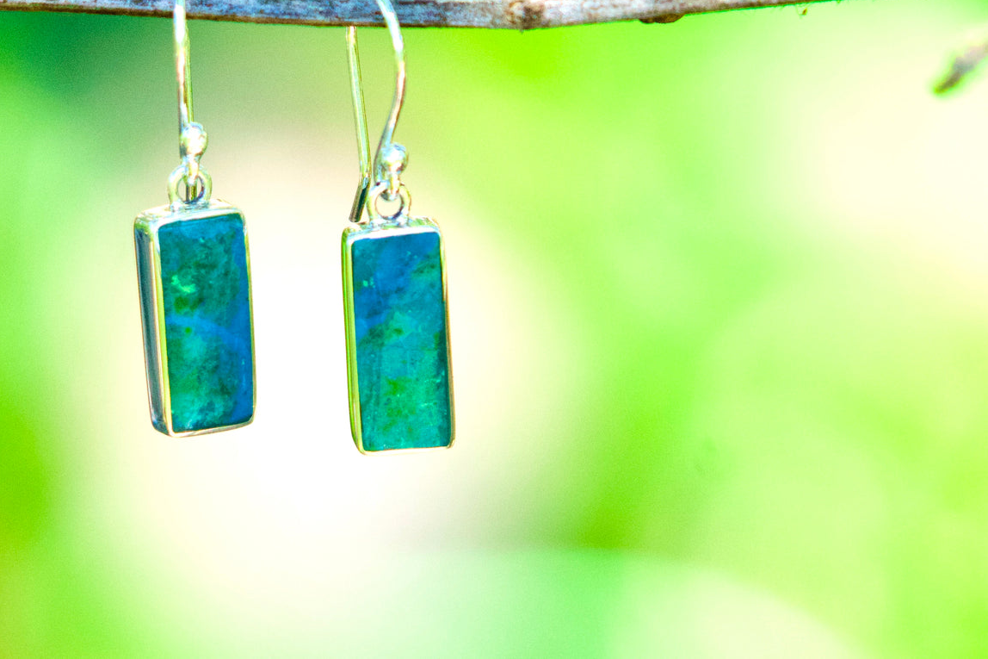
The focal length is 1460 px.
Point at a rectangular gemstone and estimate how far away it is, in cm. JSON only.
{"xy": [196, 318], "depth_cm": 11.5}
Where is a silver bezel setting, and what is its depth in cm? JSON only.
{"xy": [157, 310], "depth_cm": 11.5}
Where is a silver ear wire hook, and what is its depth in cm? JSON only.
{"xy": [385, 147], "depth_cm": 11.7}
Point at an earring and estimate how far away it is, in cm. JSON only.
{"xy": [392, 289], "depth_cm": 11.7}
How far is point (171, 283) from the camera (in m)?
0.114
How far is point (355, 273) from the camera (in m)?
0.116
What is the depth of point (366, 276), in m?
0.116
